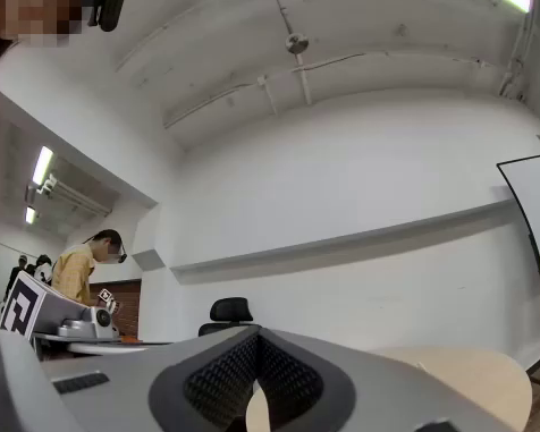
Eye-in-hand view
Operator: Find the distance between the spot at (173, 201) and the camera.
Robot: About 1622 mm.
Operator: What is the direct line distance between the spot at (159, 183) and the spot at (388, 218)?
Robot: About 1983 mm.
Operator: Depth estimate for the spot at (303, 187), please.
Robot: About 1273 mm.
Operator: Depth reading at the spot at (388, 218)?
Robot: About 979 mm.
